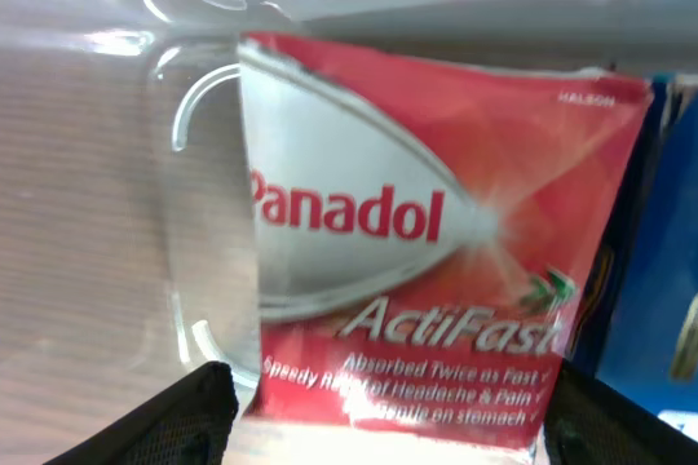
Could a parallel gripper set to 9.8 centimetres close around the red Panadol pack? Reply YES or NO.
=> YES
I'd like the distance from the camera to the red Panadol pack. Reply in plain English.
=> The camera sees the red Panadol pack at a depth of 7.0 centimetres.
